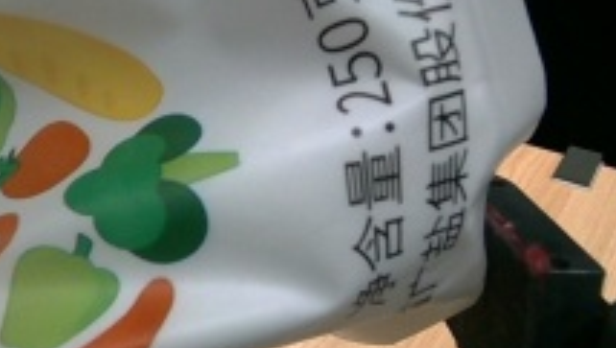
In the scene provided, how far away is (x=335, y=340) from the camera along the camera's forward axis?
0.262 meters

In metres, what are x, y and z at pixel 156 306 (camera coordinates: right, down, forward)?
(-0.016, 0.014, 0.065)

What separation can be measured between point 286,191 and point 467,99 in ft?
0.076

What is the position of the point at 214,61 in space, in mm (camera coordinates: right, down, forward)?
(-11, -13, 69)

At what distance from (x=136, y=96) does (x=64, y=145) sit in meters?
0.010

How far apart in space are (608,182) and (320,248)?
0.354 metres

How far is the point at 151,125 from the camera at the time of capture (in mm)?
70

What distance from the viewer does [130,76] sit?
2.75 inches

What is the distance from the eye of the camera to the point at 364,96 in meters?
0.068

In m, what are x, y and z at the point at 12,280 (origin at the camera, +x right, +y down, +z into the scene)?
(-0.032, 0.011, 0.065)

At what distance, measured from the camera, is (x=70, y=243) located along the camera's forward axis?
67 mm

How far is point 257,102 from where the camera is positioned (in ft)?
0.227

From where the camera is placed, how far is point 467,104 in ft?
0.234

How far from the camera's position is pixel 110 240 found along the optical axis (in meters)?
0.066

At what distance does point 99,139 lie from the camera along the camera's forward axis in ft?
0.230

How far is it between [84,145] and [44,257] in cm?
1.3

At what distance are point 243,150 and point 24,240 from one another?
0.085 ft
